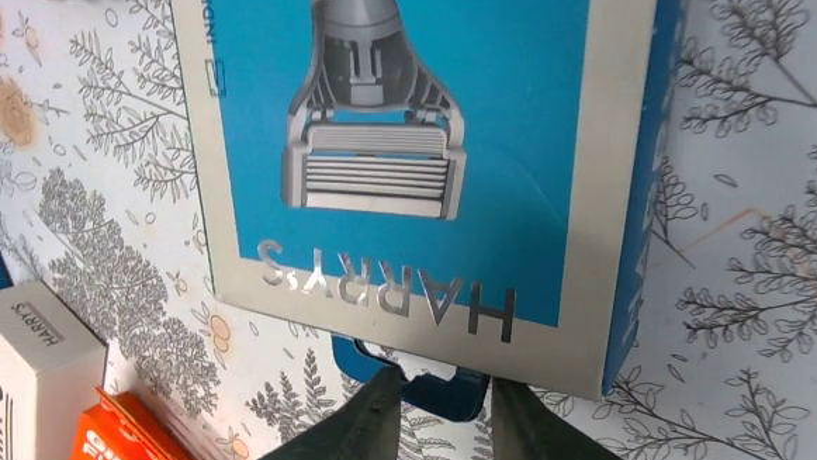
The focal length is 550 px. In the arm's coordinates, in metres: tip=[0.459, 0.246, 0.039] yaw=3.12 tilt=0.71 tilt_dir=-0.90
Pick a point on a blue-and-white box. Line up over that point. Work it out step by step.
Blue-and-white box: at (429, 139)
Where the gripper would land: (445, 378)
Offset right in the image ~ 0.007 m, ignoring height (the point only appears left of the landing spot because of the viewpoint)
Offset up in the image ~ 0.063 m
Image right, in the arm's axes = (cos(yaw), sin(yaw)) = (cos(3.12), sin(3.12)) = (-1.000, 0.022)
Image up, in the arm's axes = (-sin(yaw), cos(yaw)) = (-0.022, -1.000)
Move = offset right * image right + offset up * image up = 0.007 * (-1.000, 0.022) + 0.063 * (-0.022, -1.000) = (-0.008, -0.063) m
Goal = tip + move = (0.459, 0.246) + (-0.008, -0.063) = (0.451, 0.183) m
Distance to move = sqrt((-0.008)**2 + (-0.063)**2) = 0.064 m
Lined up before moving (within 0.02 m)? 0.064 >= 0.02, so no
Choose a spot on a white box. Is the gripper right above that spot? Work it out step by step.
White box: at (51, 356)
Where the gripper would land: (445, 378)
Offset right in the image ~ -0.210 m
Offset up in the image ~ -0.041 m, ignoring height (the point only appears above the landing spot because of the viewpoint)
Image right, in the arm's axes = (cos(yaw), sin(yaw)) = (cos(3.12), sin(3.12)) = (-1.000, 0.022)
Image up, in the arm's axes = (-sin(yaw), cos(yaw)) = (-0.022, -1.000)
Move = offset right * image right + offset up * image up = -0.210 * (-1.000, 0.022) + (-0.041) * (-0.022, -1.000) = (0.211, 0.036) m
Goal = tip + move = (0.459, 0.246) + (0.211, 0.036) = (0.670, 0.282) m
Distance to move = sqrt(0.211**2 + 0.036**2) = 0.214 m
Lined up (within 0.02 m)? 0.214 >= 0.02, so no
